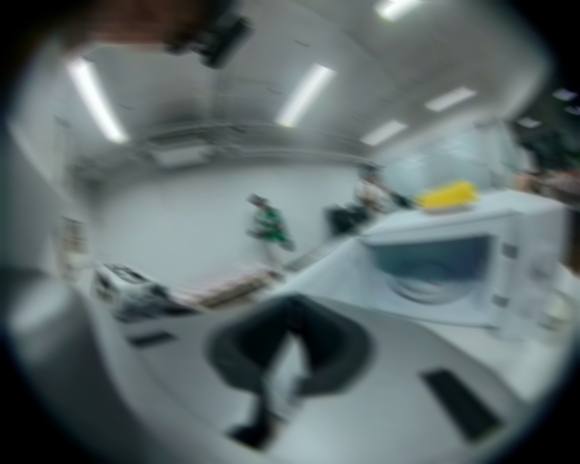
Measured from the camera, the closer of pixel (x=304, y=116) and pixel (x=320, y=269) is pixel (x=320, y=269).
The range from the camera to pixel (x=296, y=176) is 3.65m.
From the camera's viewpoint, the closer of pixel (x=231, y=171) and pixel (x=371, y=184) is pixel (x=371, y=184).
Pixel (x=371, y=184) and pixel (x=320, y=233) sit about 2.26m from each other.
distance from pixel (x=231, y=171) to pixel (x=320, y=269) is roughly 3.30m
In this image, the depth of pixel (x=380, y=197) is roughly 1.60m.
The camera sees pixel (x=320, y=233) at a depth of 3.75m.
